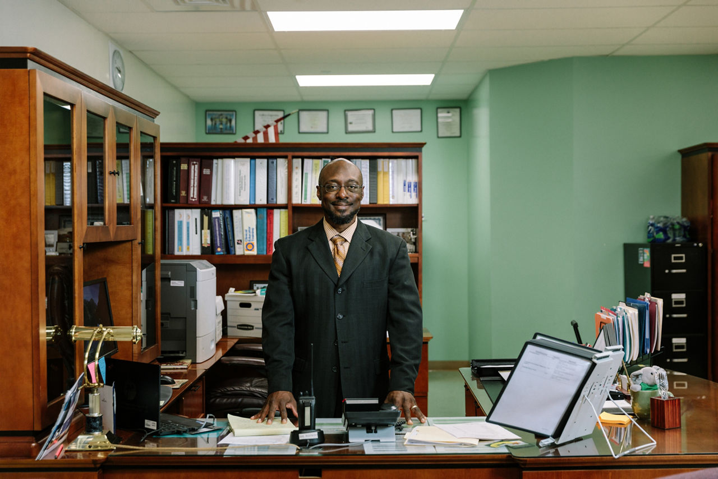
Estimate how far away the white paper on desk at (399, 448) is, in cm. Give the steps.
Endpoints: (363, 447), (434, 447)
Actual span ≈ 20.1 cm
Apparent span = 434 − 363 = 71 px
Focal length ≈ 560 px
Distance = focal length × actual span ÷ apparent span = 560 × 20.1 ÷ 71 = 158.5 cm
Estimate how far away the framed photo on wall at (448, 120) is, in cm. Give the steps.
Endpoints: (448, 107), (448, 137)
Actual span ≈ 31.1 cm
Apparent span = 137 − 107 = 30 px
Distance = focal length × actual span ÷ apparent span = 560 × 31.1 ÷ 30 = 580.5 cm
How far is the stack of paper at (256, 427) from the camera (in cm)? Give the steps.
Endpoints: (229, 423), (297, 428)
Actual span ≈ 20.8 cm
Apparent span = √((297 − 229)² + (428 − 423)²) = 68 px
Distance = focal length × actual span ÷ apparent span = 560 × 20.8 ÷ 68 = 171.3 cm
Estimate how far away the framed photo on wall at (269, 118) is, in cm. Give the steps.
Endpoints: (253, 124), (284, 124)
Actual span ≈ 31.0 cm
Apparent span = 284 − 253 = 31 px
Distance = focal length × actual span ÷ apparent span = 560 × 31.0 ÷ 31 = 560.0 cm
